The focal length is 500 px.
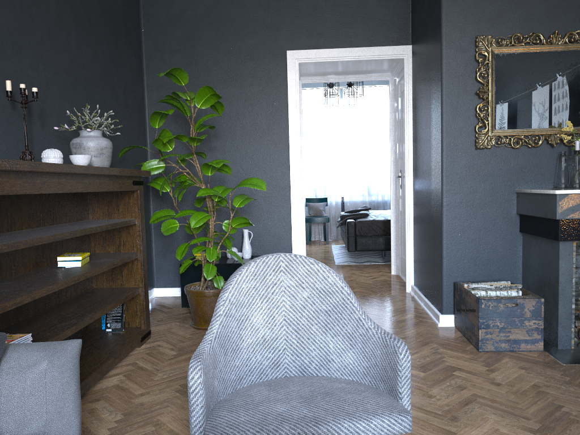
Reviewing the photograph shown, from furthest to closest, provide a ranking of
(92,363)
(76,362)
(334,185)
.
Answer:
(334,185) > (92,363) > (76,362)

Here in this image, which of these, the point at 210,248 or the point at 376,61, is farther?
the point at 376,61

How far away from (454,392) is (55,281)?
6.62 feet

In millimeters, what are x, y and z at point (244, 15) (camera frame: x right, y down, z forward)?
(-417, -1949, 4650)

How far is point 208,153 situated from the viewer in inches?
188

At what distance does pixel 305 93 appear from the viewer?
916 cm

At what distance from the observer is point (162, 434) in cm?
214

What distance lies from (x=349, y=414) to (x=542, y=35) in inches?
123

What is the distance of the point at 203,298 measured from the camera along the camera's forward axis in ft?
11.9

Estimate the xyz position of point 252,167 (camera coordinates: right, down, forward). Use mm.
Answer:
(-352, -551, 4760)

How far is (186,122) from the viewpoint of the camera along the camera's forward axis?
476 centimetres

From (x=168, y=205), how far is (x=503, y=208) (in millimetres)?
2972

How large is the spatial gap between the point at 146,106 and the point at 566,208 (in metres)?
3.64

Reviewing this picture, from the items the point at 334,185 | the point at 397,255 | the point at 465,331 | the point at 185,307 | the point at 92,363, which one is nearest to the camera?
the point at 92,363

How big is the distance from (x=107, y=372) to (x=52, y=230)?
86cm

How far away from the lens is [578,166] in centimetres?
330

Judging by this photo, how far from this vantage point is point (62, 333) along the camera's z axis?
94.4 inches

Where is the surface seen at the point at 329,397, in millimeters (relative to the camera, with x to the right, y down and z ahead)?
(118, 508, 1486)

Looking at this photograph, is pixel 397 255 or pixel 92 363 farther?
pixel 397 255

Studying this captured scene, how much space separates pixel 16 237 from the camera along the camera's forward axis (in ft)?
7.35

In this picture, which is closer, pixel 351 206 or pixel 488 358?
pixel 488 358

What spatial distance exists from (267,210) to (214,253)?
48.7 inches

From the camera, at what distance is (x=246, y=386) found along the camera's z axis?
5.29 ft
